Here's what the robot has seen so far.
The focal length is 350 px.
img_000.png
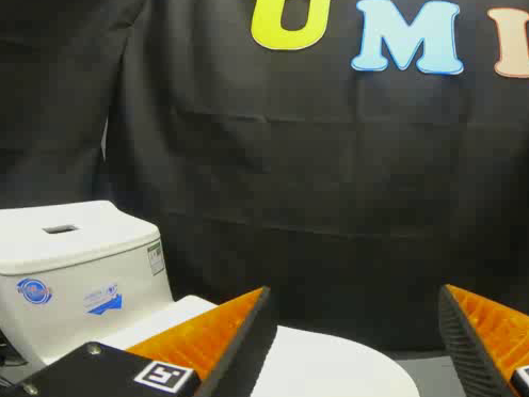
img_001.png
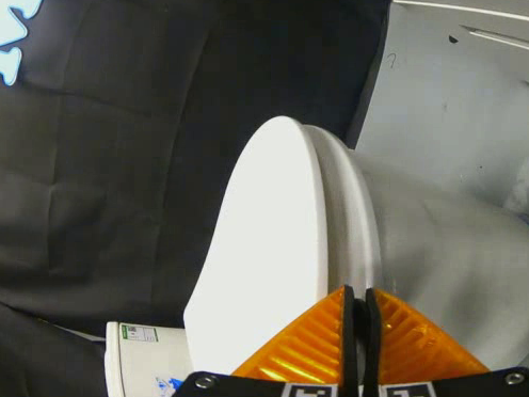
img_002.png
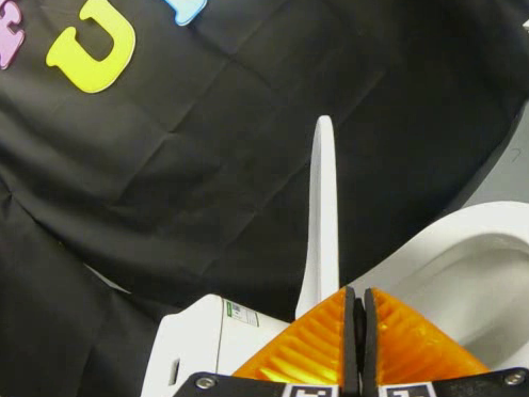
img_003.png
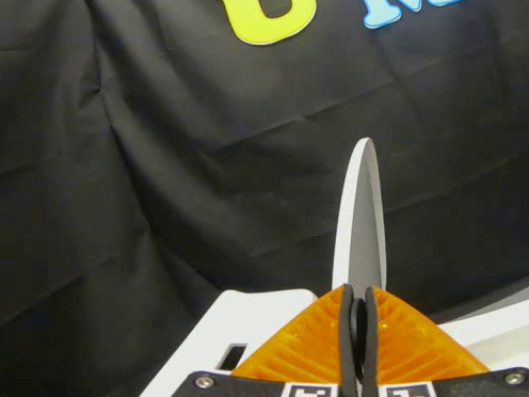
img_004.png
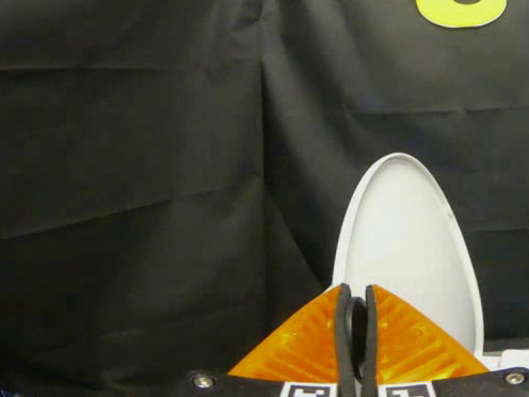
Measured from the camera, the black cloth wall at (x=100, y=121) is 0.710m away.
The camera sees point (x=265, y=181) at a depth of 1.065m.
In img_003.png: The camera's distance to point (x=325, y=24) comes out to 0.869m.
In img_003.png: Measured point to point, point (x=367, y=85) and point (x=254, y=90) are 0.325m apart.
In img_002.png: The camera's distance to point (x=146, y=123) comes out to 0.980m.
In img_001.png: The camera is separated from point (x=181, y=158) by 0.958m.
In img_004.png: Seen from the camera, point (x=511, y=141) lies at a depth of 0.732m.
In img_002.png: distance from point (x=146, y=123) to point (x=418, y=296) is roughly 0.872m
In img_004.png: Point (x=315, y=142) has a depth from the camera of 0.975m.
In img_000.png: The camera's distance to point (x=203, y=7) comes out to 1.088m.
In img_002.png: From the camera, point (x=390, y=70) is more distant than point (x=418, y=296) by 0.423m.
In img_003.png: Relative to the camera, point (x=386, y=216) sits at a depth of 0.976m.
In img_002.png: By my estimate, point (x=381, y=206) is 1.057m from the camera.
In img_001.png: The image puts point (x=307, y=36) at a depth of 0.893m.
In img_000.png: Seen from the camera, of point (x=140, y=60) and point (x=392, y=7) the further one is point (x=140, y=60).
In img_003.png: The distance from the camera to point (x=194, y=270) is 1.126m.
